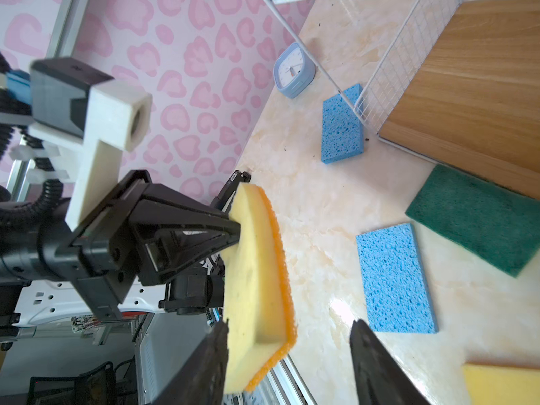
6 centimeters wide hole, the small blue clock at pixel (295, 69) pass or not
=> No.
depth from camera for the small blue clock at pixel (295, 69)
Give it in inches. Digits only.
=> 19.8
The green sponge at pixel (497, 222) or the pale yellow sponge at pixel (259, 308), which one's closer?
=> pale yellow sponge
